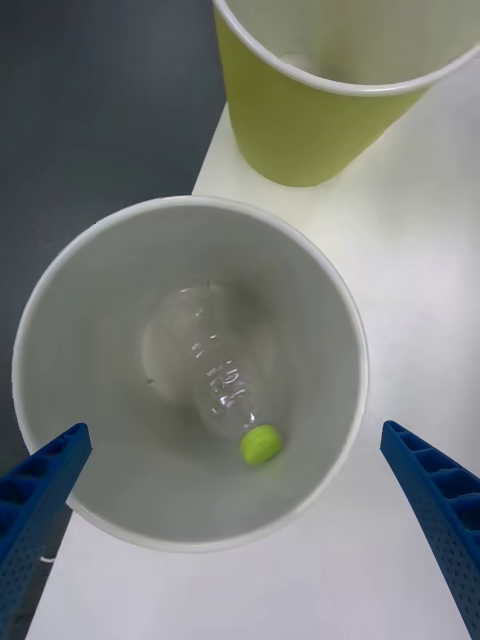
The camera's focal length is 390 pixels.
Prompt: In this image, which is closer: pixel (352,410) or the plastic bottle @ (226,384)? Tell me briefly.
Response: Depth-wise, of pixel (352,410) and the plastic bottle @ (226,384), the nearer is pixel (352,410).

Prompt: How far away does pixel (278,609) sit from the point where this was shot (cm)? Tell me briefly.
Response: In this image, the depth of pixel (278,609) is roughly 45.5 cm.

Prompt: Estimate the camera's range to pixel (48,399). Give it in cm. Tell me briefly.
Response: The camera sees pixel (48,399) at a depth of 24.8 cm.

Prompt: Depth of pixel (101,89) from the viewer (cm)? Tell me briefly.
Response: From the lens, pixel (101,89) is about 46.8 cm away.

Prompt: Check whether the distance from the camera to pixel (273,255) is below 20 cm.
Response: nope

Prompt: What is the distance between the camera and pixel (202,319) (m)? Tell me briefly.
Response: In this image, the depth of pixel (202,319) is roughly 0.458 m.

